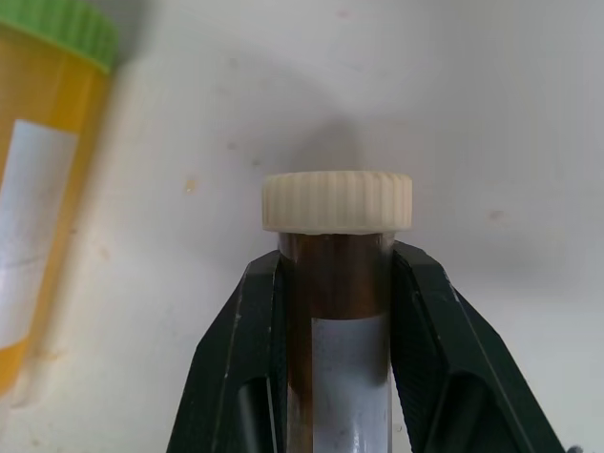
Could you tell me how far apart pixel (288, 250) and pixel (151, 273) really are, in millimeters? 49
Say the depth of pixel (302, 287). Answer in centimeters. 8.2
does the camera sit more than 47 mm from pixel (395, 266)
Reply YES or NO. YES.
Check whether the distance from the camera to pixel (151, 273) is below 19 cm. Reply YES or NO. YES.
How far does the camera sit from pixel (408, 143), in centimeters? 10.3
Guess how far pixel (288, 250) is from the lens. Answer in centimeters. 8.5
